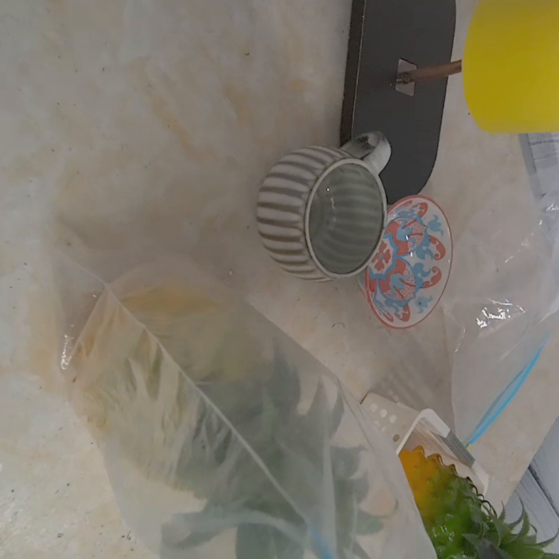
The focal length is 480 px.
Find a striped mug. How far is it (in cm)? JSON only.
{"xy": [341, 180], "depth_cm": 38.0}
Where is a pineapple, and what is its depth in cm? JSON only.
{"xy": [460, 517], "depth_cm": 49.7}
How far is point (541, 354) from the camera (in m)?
0.792
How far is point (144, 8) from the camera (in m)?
0.316
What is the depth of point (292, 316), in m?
0.456
